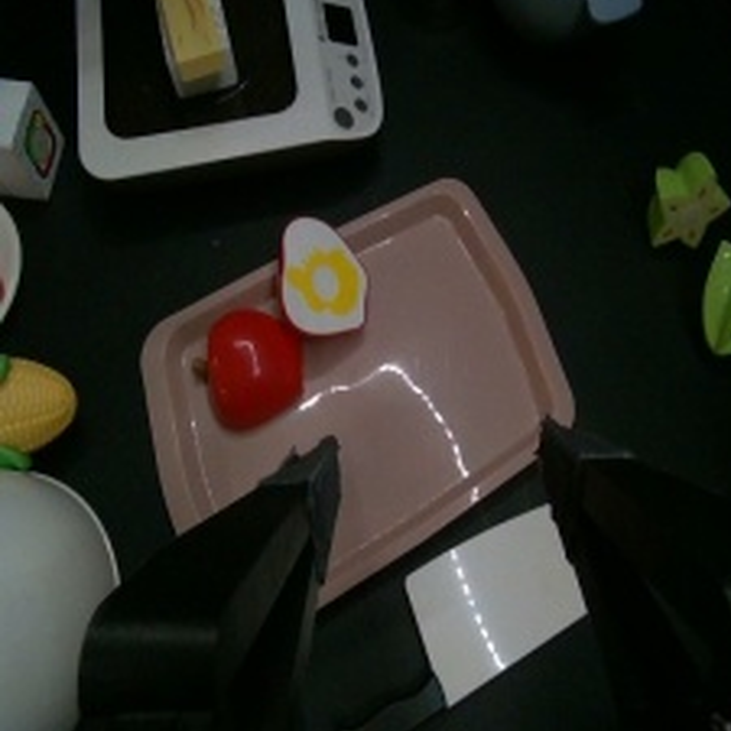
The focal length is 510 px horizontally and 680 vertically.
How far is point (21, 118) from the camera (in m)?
0.30
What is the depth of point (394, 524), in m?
0.29
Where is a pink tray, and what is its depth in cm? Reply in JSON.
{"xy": [436, 323], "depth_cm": 32.9}
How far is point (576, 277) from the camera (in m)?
0.35
